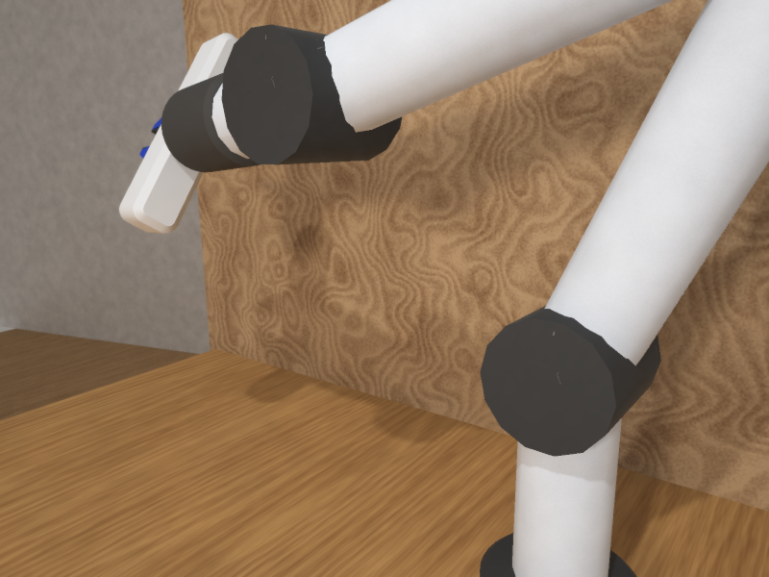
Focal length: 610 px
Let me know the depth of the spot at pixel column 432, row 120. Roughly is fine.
approximately 0.55 m

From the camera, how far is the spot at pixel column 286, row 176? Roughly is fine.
approximately 0.68 m

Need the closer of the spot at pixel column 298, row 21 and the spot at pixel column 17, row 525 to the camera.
the spot at pixel column 17, row 525

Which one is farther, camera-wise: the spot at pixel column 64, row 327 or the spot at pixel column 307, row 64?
the spot at pixel column 64, row 327

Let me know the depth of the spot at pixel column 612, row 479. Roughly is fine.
approximately 0.31 m

